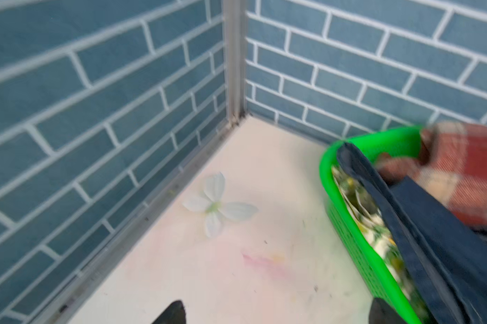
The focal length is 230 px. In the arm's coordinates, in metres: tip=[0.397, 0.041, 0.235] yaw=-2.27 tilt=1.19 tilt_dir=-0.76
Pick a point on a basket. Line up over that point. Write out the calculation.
Basket: pixel (398, 139)
Going straight down, the gripper lands: below the picture
Gap right in the picture ≈ 0.221 m
Gap up in the picture ≈ 0.262 m
Picture right, in the arm's axes = (cos(yaw), sin(yaw)) = (cos(-2.27), sin(-2.27)) = (-0.644, -0.765)
Picture up, in the arm's axes = (-sin(yaw), cos(yaw)) = (0.765, -0.644)
Move = gap right × picture right + gap up × picture up = 0.221 × (-0.644, -0.765) + 0.262 × (0.765, -0.644) = (0.058, -0.338) m
New position = tip + move = (0.397, 0.041) + (0.058, -0.338) = (0.455, -0.297) m
Distance to move = √(0.058² + (-0.338)²) = 0.343 m
Lined up before the move (within 0.02 m)? 0.343 ≥ 0.02, so no
